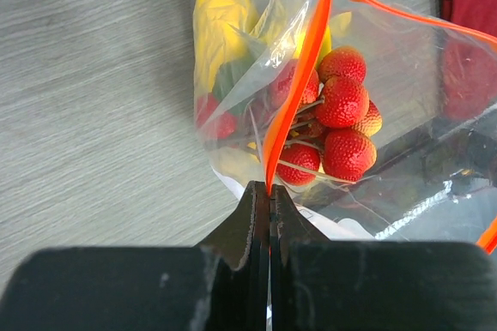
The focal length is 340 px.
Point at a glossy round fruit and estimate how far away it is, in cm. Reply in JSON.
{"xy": [344, 107], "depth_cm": 24.1}
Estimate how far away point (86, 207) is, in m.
0.320
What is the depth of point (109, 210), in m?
0.331
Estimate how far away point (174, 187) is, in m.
0.357
